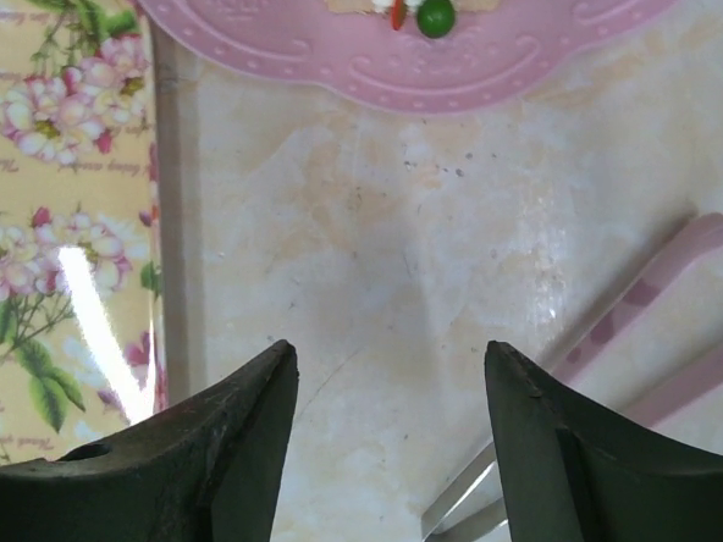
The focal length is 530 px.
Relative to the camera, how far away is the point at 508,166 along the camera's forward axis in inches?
8.26

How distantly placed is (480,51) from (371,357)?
12.8 cm

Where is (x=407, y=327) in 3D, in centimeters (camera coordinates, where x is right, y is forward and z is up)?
(2.0, 22.1, -2.4)

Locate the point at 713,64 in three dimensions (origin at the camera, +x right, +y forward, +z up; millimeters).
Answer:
(140, 198, 83)

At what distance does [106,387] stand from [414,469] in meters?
0.136

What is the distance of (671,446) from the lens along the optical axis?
73 mm

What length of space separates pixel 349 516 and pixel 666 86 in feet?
0.737

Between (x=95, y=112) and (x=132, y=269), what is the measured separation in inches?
2.49

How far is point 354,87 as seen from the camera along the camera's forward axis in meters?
0.195

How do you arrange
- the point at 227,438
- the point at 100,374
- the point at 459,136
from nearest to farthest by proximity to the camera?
1. the point at 227,438
2. the point at 459,136
3. the point at 100,374

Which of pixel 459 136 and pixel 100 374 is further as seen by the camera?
pixel 100 374

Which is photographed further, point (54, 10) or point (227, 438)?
point (54, 10)

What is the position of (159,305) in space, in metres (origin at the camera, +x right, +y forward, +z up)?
(-0.082, 0.223, -0.014)

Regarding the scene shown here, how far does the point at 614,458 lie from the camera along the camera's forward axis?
0.064 m

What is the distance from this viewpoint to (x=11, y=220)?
226mm

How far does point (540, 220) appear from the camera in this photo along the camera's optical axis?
21.1 centimetres

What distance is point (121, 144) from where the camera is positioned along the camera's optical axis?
0.220 meters

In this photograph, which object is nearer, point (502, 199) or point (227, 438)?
point (227, 438)

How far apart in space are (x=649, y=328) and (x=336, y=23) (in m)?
0.175

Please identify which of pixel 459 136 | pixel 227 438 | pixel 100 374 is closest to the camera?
pixel 227 438

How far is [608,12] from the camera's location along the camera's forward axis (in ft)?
0.611

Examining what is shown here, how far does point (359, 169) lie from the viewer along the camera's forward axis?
0.706 ft

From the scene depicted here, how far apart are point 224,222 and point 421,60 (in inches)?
3.99
